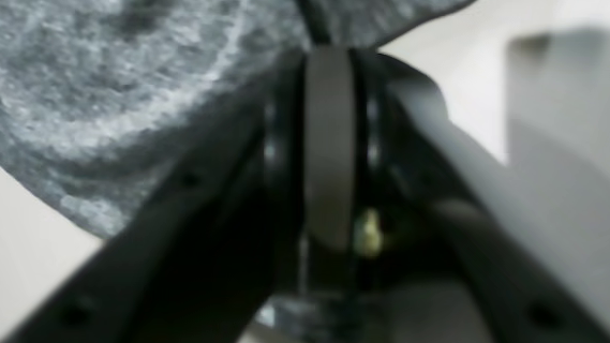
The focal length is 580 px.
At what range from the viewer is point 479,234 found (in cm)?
7.6

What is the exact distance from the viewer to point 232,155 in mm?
94

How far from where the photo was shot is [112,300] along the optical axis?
2.63 inches

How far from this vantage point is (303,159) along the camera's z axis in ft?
0.313

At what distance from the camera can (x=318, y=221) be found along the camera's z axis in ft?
0.316

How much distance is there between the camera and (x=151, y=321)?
0.221 feet

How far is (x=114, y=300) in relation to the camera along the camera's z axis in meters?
0.067

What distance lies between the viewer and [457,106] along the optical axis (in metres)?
0.114
